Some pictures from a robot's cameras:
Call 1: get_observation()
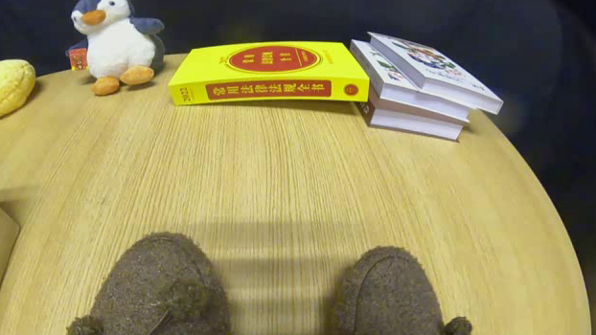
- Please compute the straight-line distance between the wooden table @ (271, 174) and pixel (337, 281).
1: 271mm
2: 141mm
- 2
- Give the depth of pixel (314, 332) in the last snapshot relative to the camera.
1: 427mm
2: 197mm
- 2
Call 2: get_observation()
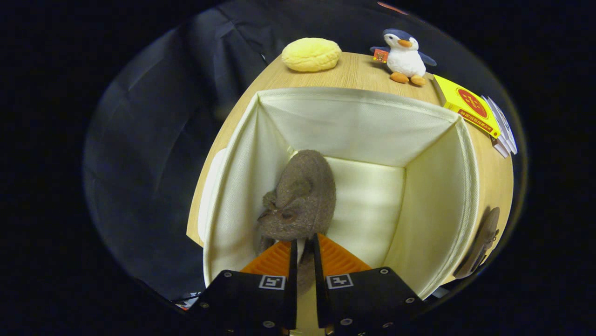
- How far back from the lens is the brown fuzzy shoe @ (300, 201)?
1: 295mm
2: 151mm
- 2
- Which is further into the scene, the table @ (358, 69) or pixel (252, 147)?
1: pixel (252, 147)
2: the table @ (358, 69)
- 2
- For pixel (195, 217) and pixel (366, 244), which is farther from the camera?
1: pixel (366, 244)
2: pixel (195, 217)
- 2
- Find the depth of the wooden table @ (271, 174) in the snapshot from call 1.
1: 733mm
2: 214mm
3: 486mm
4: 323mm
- 4
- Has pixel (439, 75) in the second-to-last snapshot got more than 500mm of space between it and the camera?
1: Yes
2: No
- 2
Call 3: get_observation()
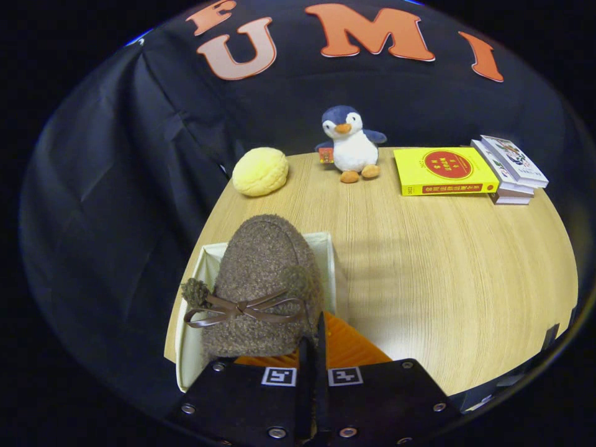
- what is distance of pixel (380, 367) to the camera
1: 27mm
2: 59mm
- 2
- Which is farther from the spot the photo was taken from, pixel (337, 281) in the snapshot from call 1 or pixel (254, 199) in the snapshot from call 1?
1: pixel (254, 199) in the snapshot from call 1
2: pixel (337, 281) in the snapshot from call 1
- 1
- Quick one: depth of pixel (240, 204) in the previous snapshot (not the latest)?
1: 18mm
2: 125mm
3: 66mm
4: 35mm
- 2
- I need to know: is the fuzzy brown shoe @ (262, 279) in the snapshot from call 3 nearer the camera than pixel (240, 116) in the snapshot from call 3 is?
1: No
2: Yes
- 2
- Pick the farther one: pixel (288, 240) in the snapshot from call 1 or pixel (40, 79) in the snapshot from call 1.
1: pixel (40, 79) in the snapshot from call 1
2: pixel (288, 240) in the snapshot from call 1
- 1
